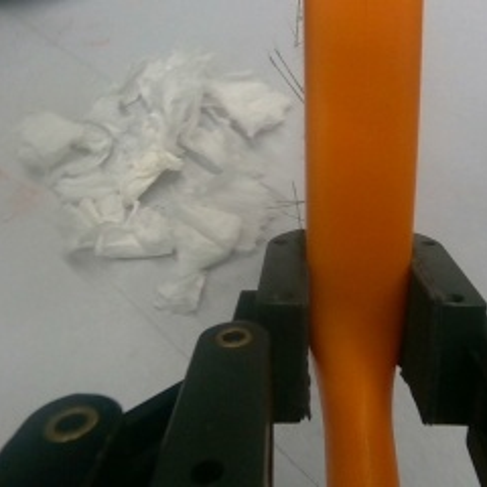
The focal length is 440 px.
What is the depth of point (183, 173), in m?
0.248
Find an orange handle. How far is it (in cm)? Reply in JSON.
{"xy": [364, 33], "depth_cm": 7.9}
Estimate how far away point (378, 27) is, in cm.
7.8
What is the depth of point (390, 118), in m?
0.082
